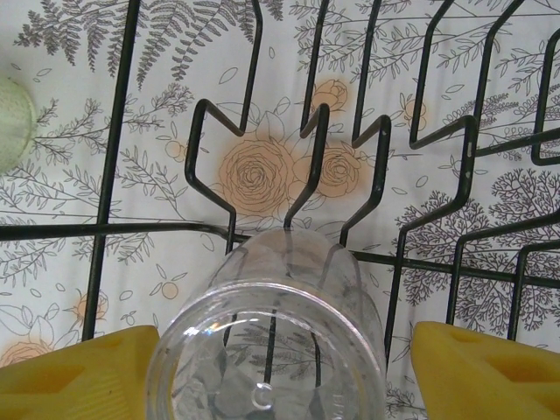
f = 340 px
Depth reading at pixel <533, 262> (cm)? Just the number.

16.8

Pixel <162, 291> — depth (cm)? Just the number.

18.7

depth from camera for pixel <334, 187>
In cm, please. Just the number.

17.9

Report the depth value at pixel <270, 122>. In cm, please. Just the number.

18.3

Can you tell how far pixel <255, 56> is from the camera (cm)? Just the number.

18.4

